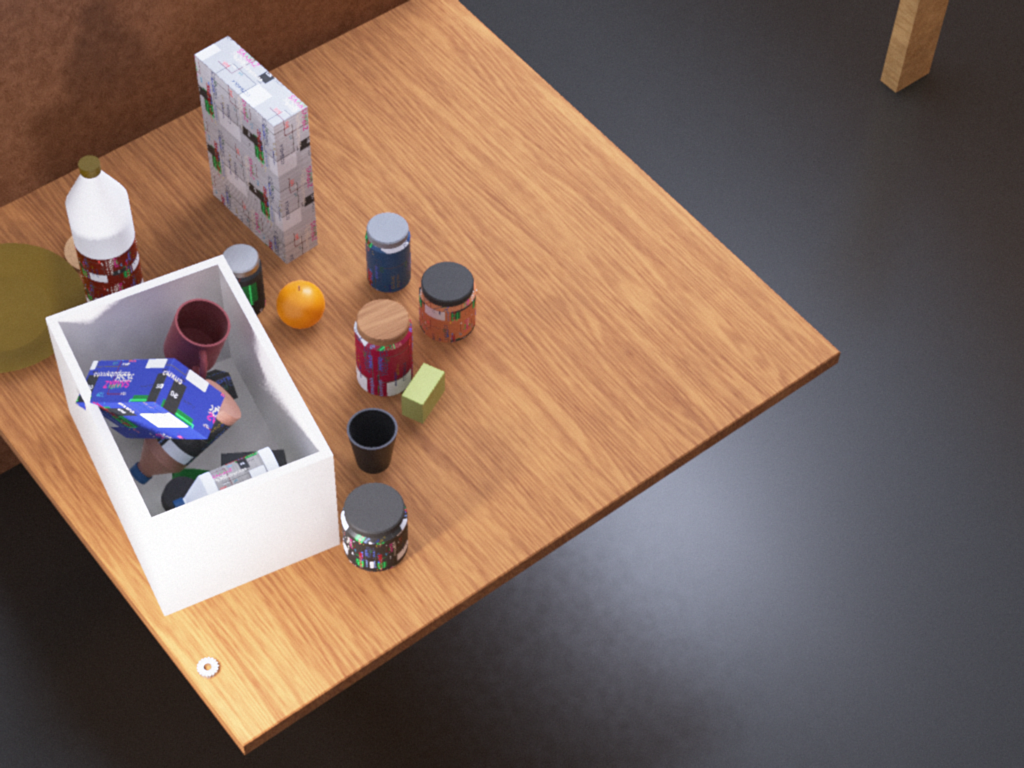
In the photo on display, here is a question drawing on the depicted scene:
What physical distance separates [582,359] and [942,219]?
1.32 meters

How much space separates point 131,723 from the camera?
3.30 meters

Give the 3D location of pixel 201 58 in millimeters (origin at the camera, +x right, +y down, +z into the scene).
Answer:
(-454, -476, 2904)

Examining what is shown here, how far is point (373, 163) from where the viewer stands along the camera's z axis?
10.516 ft

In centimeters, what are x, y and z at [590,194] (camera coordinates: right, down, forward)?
(12.6, -30.3, 317.9)

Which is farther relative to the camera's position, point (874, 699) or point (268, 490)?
point (874, 699)

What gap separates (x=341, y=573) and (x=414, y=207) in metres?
0.68

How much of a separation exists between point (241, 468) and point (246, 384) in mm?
331

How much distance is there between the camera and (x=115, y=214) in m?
2.81

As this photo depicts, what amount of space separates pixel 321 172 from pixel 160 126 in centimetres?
28.3

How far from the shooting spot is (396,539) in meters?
2.70

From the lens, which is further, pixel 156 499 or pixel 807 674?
pixel 807 674

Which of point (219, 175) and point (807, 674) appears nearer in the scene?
point (219, 175)

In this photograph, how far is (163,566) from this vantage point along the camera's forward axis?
260.7 centimetres

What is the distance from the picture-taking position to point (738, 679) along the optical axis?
338.4 cm

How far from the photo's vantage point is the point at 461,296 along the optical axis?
2.92 m

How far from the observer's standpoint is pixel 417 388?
2.88m

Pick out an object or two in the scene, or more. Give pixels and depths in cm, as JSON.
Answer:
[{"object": "cup", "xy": [372, 439], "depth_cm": 286.3}, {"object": "box", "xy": [153, 398], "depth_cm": 255.7}]
